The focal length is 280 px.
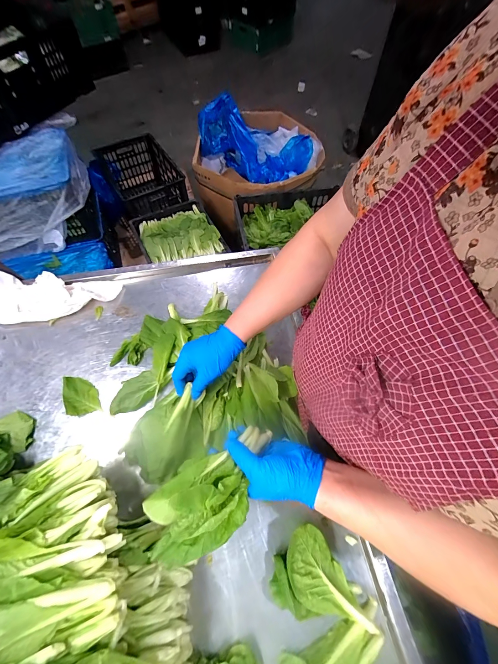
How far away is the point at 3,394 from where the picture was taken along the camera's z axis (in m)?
0.529

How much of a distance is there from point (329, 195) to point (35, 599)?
4.335 feet

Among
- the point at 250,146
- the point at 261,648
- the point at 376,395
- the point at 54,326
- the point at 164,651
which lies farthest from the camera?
the point at 250,146

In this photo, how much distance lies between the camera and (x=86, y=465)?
0.412m

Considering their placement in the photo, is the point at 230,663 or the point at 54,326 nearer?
the point at 230,663

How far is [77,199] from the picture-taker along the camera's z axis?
0.977m

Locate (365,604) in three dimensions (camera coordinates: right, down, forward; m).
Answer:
(0.173, 0.403, 0.413)

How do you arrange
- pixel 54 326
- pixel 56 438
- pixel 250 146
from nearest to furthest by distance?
pixel 56 438
pixel 54 326
pixel 250 146

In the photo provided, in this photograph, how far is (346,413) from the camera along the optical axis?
296 millimetres

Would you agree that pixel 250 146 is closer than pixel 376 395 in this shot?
No

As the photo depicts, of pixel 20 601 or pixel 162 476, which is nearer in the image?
pixel 20 601

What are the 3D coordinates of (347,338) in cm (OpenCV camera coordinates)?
(10.1, 0.7, 28.4)

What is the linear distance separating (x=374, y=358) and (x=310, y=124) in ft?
8.123

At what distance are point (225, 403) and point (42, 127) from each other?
114.0 cm

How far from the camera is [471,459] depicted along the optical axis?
187 mm

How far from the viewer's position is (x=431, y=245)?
0.662 feet

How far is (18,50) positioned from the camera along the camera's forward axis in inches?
31.98

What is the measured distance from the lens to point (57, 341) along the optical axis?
580mm

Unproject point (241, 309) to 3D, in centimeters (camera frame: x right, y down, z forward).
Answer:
(-1.3, -3.5, 44.7)

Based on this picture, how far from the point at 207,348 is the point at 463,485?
1.149 ft

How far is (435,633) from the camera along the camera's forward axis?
1.973 ft

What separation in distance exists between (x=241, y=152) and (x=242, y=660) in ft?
5.303

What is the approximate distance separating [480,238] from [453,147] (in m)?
0.069
